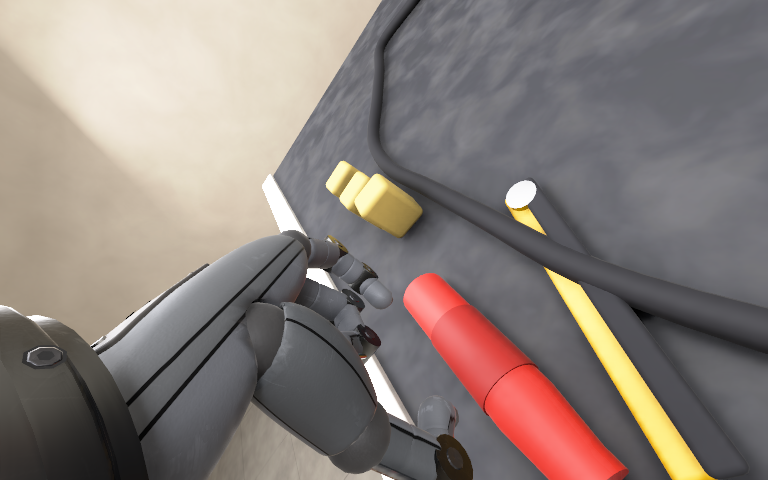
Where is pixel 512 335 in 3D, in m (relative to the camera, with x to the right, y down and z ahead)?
(0.073, 0.054, 0.189)

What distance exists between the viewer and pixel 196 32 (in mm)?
1631

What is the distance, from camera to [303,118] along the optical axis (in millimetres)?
1992

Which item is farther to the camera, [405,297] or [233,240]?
[233,240]

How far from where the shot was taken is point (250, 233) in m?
2.139

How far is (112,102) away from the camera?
1.606 metres

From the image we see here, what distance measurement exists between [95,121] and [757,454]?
2229 mm

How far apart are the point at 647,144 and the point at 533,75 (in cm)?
12.0

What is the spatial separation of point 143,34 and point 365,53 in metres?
1.562

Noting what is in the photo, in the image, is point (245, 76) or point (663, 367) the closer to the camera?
point (663, 367)

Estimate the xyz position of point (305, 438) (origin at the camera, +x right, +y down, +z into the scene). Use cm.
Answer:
(-1.9, 4.8, 8.0)

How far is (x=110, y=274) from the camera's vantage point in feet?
6.238

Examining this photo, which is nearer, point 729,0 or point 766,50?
point 766,50

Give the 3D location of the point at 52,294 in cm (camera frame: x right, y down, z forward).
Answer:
(-181.7, 29.9, 182.3)

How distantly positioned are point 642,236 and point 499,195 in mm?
93

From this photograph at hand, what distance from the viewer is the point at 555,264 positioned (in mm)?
173

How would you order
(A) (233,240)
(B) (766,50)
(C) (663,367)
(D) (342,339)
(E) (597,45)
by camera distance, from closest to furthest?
(D) (342,339)
(C) (663,367)
(B) (766,50)
(E) (597,45)
(A) (233,240)

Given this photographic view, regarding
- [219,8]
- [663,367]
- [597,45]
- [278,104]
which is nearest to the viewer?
[663,367]

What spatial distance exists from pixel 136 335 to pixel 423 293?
176mm

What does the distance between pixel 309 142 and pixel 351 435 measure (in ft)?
2.047

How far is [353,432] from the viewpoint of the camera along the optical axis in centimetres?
8.1

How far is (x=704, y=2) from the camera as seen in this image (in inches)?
7.41

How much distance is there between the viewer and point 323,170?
0.522m
